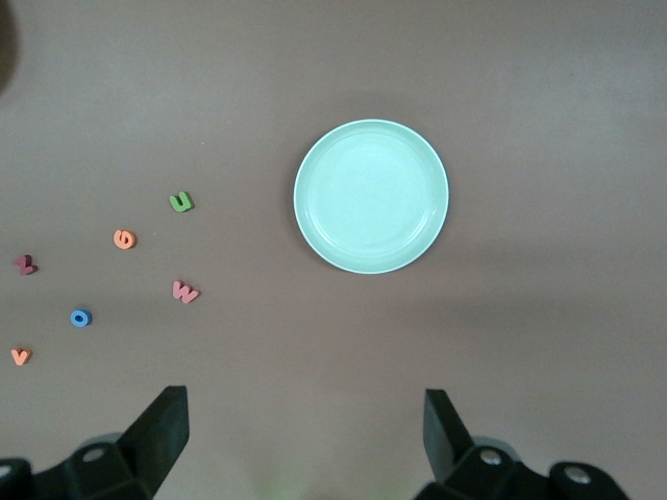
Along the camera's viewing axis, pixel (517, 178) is 0.533 meters out.
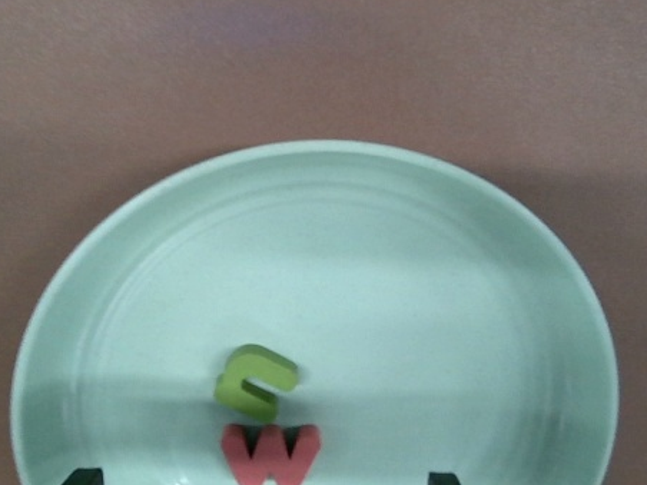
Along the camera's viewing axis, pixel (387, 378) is 0.198 meters out.
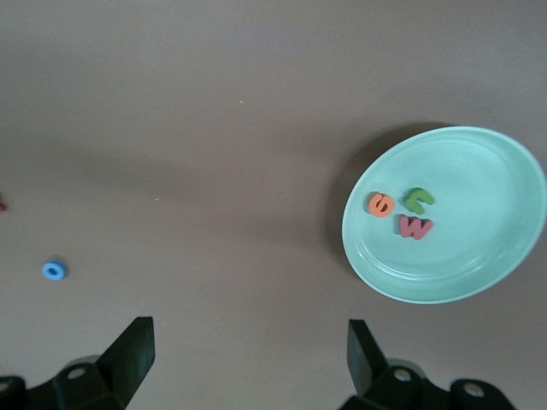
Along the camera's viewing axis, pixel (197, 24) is 0.292 meters out.
